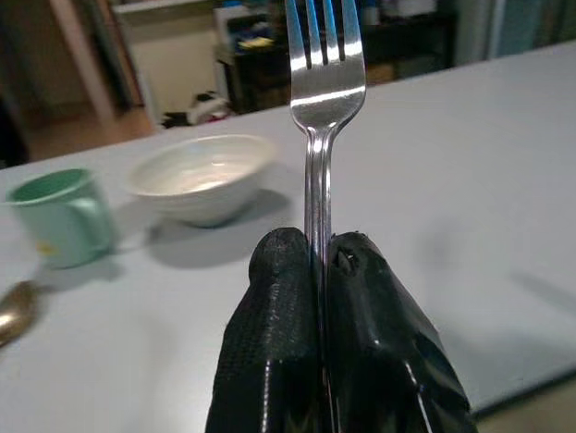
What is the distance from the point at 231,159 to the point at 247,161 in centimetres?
2.4

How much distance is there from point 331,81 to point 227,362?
95mm

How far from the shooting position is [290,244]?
8.6 centimetres

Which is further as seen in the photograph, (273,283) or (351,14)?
(351,14)

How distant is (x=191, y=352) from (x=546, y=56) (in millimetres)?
1033

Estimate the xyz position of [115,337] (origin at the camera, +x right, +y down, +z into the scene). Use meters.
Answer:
(-0.132, 0.092, 0.288)

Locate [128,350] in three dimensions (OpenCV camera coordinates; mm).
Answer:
(-116, 97, 274)

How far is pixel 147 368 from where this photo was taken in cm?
25.8

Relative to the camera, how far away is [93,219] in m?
0.36

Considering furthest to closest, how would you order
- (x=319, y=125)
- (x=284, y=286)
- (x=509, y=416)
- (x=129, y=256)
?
(x=129, y=256) > (x=509, y=416) > (x=319, y=125) > (x=284, y=286)

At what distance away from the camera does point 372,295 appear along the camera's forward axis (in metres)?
0.07

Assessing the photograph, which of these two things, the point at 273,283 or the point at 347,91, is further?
the point at 347,91

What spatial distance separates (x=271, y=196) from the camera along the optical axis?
1.434 feet

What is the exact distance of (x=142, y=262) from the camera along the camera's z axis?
14.49 inches

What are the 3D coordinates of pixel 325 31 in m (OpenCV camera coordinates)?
(0.013, -0.062, 0.127)

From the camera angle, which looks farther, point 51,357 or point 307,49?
point 51,357

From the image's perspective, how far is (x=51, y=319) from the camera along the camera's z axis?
12.43 inches

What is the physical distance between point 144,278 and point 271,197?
0.17 metres

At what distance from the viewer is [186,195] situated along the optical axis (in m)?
0.33

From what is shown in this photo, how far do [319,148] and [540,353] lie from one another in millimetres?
204

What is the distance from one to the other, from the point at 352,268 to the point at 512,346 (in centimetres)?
20.9

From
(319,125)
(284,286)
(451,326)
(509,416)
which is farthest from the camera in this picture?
(451,326)

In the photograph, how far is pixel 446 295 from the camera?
0.890 ft
